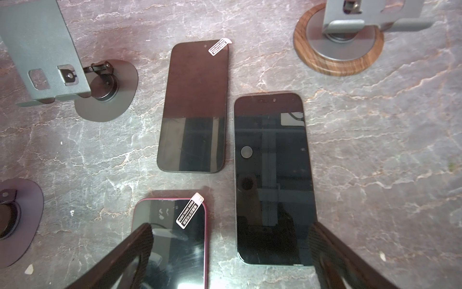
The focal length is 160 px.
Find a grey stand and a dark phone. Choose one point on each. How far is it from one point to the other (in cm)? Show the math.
Grey stand: at (45, 50), depth ≈ 14.0 cm
Dark phone: at (272, 180), depth ≈ 14.9 cm
Offset in the image plane ≈ 22.6 cm
Depth offset = 14.9 - 14.0 = 0.9 cm
Distance = √(offset in the image plane² + depth offset²) = √(22.6² + 0.9²) = 22.6 cm
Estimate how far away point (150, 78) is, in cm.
20.4
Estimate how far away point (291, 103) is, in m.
0.16
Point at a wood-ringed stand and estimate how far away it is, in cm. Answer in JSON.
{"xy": [340, 57], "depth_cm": 17.2}
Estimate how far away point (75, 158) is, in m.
0.19
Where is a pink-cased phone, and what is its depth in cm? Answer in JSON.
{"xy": [175, 238], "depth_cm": 14.4}
